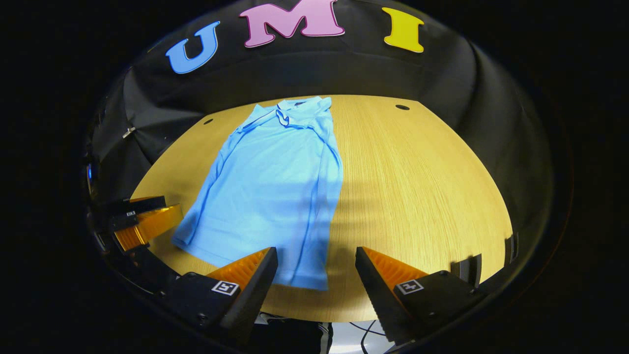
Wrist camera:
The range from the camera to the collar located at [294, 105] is 0.491 meters.
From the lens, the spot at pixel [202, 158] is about 0.335 meters away.
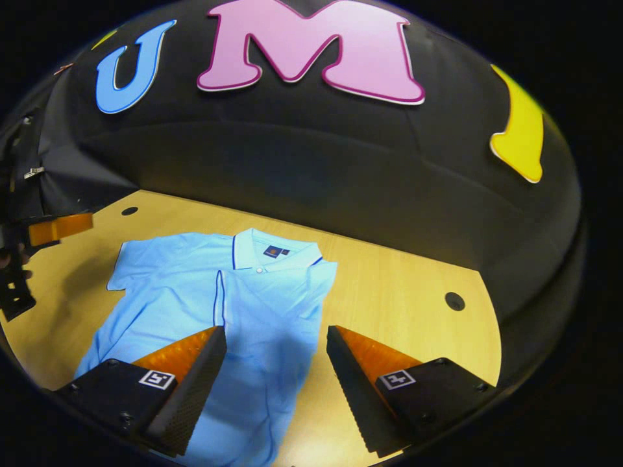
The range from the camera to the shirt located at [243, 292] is 0.278 meters.
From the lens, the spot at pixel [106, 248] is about 0.274 meters away.
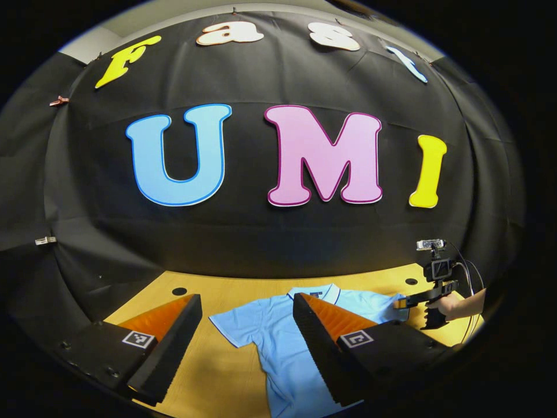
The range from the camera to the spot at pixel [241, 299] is 0.498 meters.
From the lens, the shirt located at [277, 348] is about 0.298 meters away.
